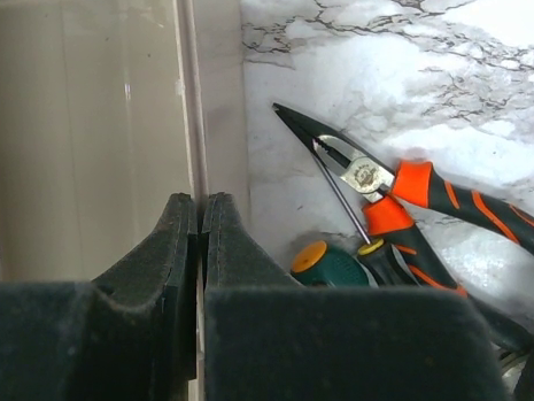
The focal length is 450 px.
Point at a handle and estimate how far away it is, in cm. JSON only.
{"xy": [391, 223], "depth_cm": 21.2}
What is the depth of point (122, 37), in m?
0.26
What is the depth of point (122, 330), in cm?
4.4
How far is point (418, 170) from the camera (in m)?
0.21
